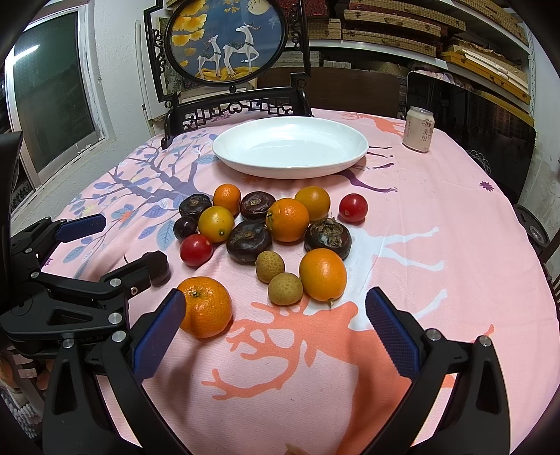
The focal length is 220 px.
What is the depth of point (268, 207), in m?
0.220
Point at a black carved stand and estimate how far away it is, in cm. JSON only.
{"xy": [280, 102], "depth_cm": 49.6}
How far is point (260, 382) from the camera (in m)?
0.112
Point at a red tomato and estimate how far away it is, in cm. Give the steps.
Location: (352, 209)
Edge pixels: (338, 208), (368, 208)
Span in the image = 368 - 338 = 30 px
Real span: about 3.0 cm
Depth = focal length * real span / span in the image = 220 * 3.0 / 30 = 22.0 cm
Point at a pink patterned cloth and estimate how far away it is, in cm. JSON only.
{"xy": [304, 378], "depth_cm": 11.3}
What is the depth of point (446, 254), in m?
0.171
